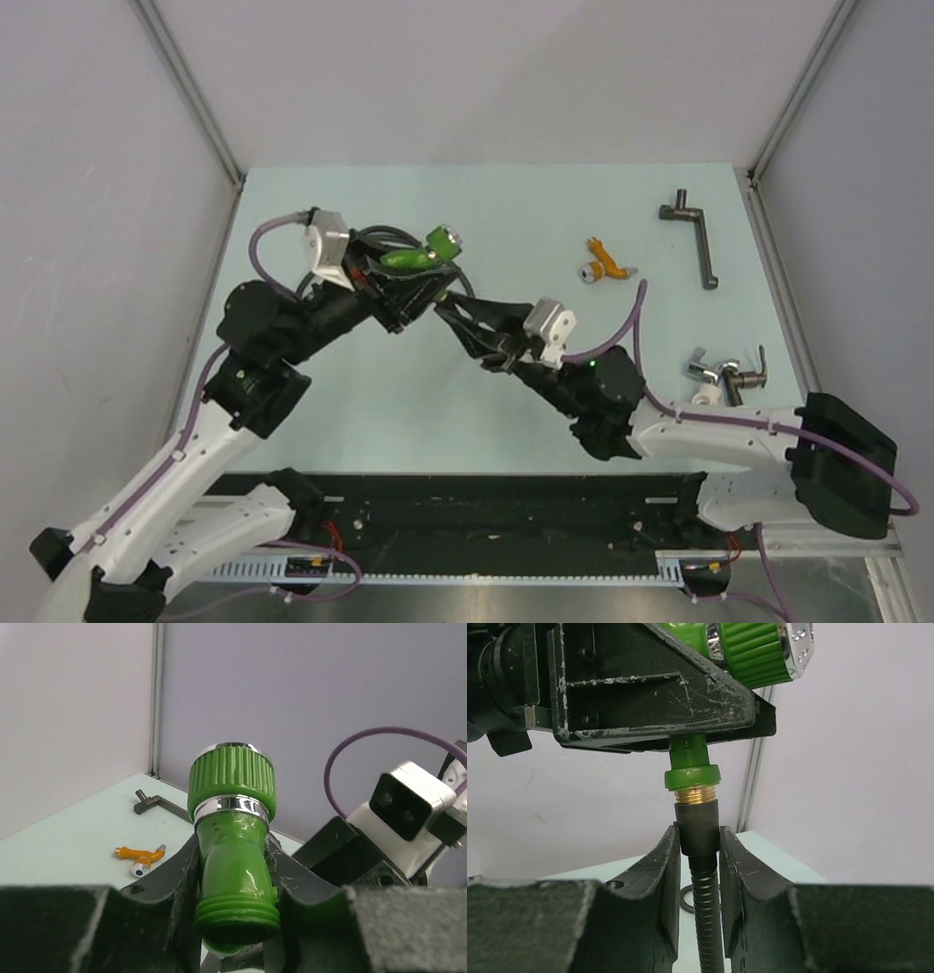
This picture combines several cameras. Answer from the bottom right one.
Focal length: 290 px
How far from the camera would you say the point at (821, 741) is? (in cm) A rough figure will do. Say it as you would aloud. Answer: seventy-two centimetres
Could you estimate how far the pinched black hose at (708, 914) is from the camera? (in cm) A rough figure will do. Say it as you would aloud. Answer: fourteen centimetres
How far from the camera would you say the point at (773, 761) is? (in cm) A rough figure will do. Say it as you would aloud. Answer: eighty-six centimetres
